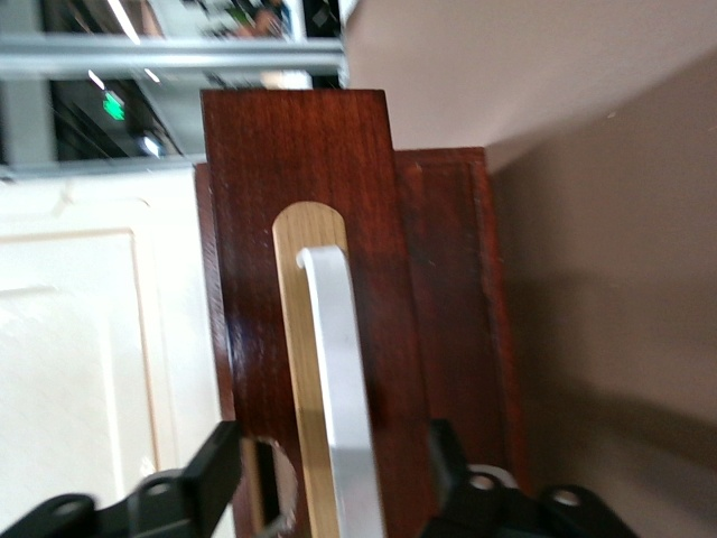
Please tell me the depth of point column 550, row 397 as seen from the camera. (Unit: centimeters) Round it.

about 28 centimeters

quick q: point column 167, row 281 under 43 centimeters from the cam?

yes

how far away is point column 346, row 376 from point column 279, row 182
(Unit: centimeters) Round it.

about 8 centimeters

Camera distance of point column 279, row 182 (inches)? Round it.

about 7 inches

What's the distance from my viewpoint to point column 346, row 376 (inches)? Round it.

about 6 inches

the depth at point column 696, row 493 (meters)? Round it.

about 0.19 meters

